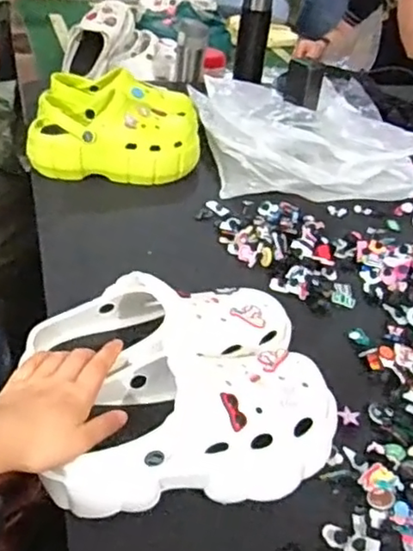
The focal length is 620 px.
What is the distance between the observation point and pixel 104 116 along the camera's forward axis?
940mm

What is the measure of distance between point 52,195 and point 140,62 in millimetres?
714

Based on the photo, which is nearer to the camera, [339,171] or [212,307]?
[212,307]

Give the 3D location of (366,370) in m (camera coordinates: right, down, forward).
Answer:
(0.176, 0.104, 0.676)

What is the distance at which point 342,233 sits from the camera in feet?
2.95

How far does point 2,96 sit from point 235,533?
1.11 m

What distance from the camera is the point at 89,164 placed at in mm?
953

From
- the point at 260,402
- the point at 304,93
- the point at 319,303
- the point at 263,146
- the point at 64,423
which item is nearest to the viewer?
the point at 64,423

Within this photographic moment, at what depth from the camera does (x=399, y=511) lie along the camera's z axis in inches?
20.40

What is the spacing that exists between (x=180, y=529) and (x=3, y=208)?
1044mm

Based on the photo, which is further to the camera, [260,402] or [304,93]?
[304,93]

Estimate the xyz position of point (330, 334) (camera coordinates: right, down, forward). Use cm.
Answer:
(14.8, 7.1, 73.2)

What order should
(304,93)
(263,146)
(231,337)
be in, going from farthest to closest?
(304,93)
(263,146)
(231,337)

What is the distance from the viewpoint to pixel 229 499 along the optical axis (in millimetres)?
506

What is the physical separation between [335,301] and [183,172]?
1.132 ft

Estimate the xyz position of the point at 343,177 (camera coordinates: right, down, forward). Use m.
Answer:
(0.215, -0.153, 0.972)

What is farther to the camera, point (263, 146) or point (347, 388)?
point (263, 146)

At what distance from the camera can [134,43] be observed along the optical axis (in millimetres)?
1576

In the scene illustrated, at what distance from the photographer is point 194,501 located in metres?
0.52

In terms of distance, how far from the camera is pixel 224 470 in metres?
0.50

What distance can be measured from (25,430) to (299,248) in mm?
500

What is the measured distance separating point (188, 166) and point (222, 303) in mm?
424

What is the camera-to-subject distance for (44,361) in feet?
1.73
